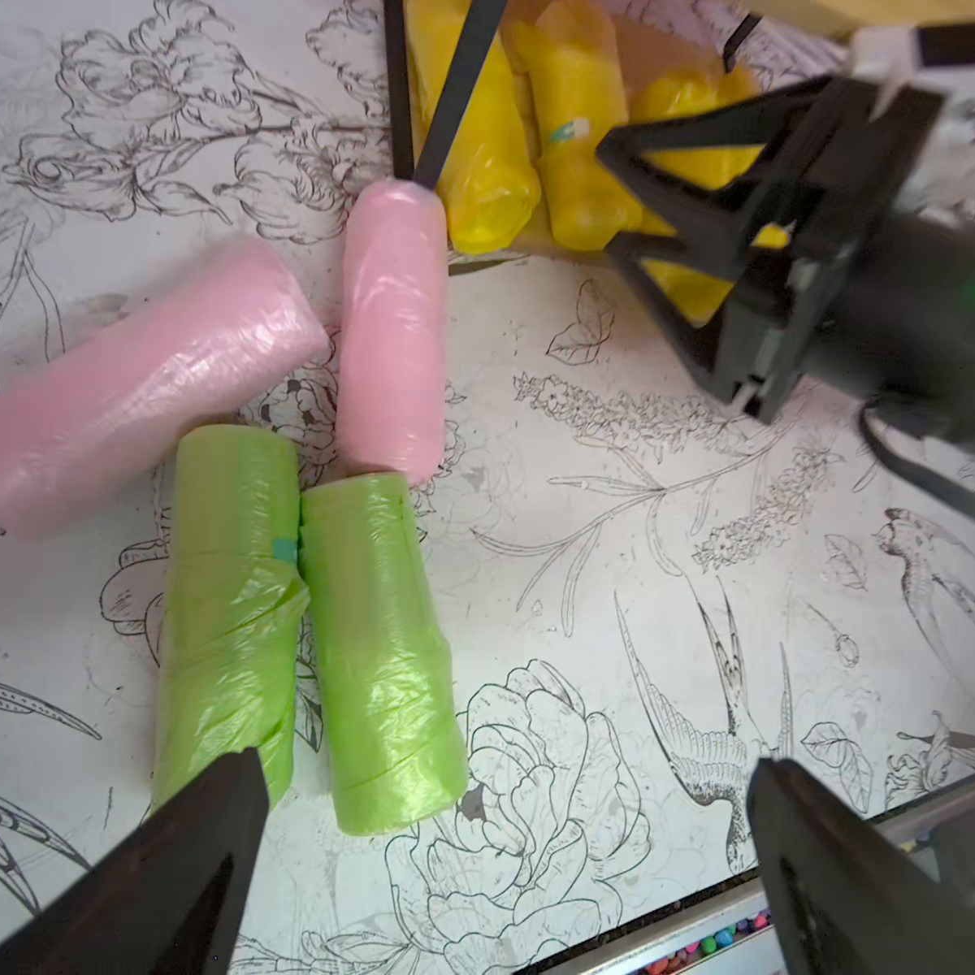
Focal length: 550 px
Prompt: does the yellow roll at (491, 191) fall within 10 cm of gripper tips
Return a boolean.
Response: False

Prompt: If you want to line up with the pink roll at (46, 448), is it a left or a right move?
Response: Left.

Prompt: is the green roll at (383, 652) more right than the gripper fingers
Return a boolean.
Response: False

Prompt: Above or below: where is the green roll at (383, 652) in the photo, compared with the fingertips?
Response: Above.

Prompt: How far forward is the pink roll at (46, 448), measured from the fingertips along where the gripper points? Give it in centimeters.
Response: ~12.0 cm.

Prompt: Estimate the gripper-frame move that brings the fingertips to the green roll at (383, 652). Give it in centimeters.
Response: Left 5.2 cm / down 7.2 cm / forward 10.7 cm.

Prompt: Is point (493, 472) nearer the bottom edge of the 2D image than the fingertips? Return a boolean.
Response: False.

